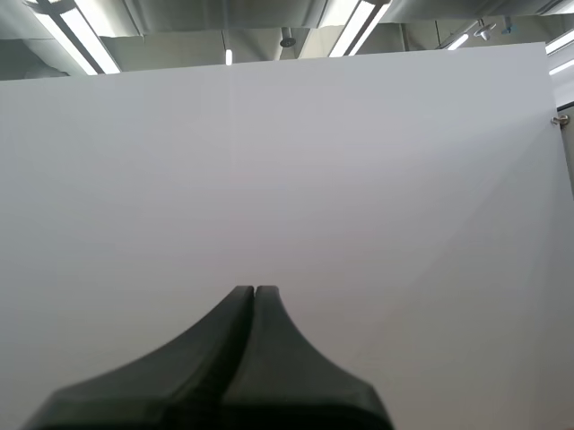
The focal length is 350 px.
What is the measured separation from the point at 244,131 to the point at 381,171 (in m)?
0.260

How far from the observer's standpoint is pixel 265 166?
613 mm

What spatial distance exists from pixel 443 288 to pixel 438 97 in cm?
36.8

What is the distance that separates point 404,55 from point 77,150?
62.1 cm

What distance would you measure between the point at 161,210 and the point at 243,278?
0.586 feet

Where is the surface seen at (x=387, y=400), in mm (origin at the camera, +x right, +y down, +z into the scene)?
(171, 345, 631)

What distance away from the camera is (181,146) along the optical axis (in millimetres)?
601

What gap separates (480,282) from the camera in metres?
0.670

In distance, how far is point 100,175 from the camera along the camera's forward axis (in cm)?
58.7

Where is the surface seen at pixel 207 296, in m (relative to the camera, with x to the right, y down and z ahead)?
(-0.144, 0.142, 0.585)

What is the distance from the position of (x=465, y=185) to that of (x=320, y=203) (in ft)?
0.953

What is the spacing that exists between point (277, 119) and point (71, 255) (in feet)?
1.354

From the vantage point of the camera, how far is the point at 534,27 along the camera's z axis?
296.0 cm

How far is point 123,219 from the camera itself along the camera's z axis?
0.578 metres

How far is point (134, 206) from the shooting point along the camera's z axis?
0.583 m

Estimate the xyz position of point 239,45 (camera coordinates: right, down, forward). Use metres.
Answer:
(-0.452, -1.419, 2.930)

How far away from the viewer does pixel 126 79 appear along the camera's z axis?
610mm

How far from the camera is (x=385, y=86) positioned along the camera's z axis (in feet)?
2.165
